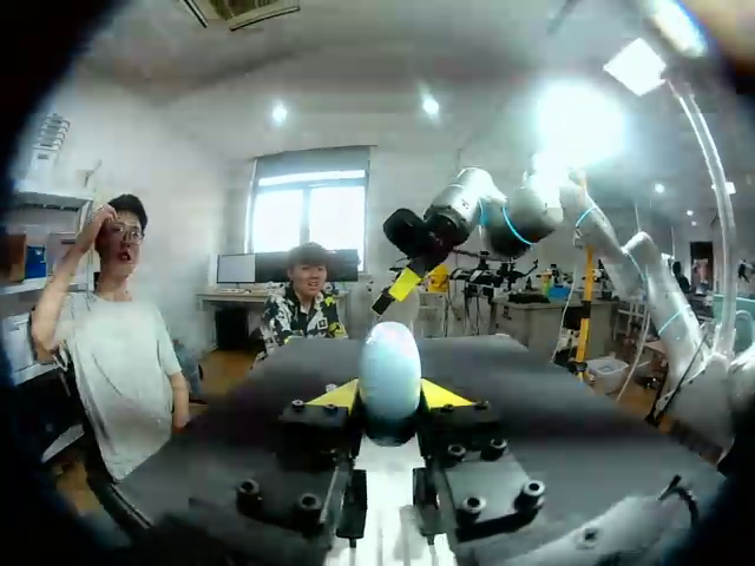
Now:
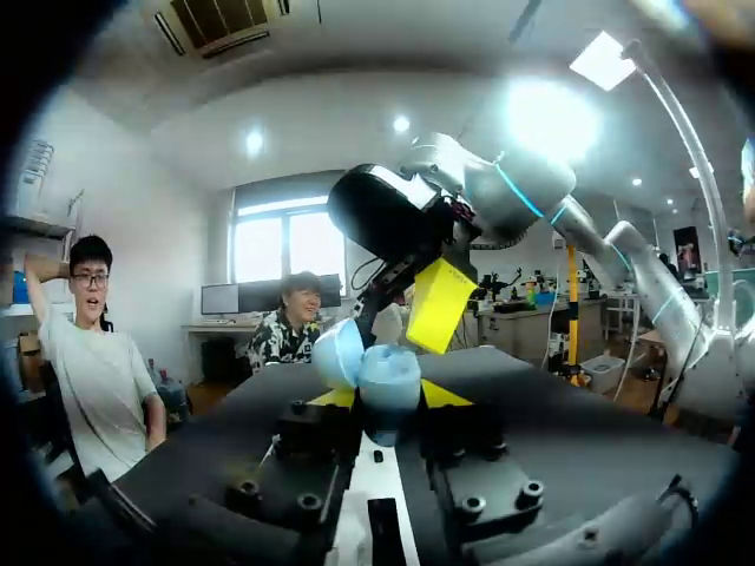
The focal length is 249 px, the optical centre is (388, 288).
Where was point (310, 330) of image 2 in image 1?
[325, 305]
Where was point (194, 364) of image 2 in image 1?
[207, 333]
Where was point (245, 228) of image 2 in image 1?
[266, 198]
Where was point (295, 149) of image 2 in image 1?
[320, 123]
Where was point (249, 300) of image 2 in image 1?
[266, 270]
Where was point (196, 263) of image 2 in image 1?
[214, 232]
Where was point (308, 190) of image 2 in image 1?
[330, 164]
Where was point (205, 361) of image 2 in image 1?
[219, 329]
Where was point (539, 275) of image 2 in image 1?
[555, 268]
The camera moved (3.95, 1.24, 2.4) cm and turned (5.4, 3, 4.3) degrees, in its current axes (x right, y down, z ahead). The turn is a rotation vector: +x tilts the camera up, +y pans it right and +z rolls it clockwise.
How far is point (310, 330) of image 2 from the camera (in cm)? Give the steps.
Match in image 1: (325, 305)
Lens distortion: small
Corrected for the turn = (325, 305) rotated by (-5.4, -3, -4.3) degrees = (312, 335)
Shift in y = 335 − 330 = 5 px, too small to triangulate
Depth ≈ 121.2 cm
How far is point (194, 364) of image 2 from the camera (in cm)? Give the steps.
Match in image 1: (207, 333)
Lens distortion: too large to triangulate
Depth ≈ 205.2 cm
